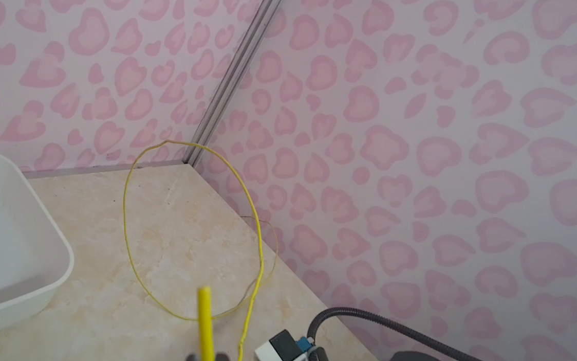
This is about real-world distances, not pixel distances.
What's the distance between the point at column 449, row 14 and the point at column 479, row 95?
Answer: 15 cm
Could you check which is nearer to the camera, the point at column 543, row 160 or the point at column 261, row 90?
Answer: The point at column 543, row 160
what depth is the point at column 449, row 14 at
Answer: 72 cm
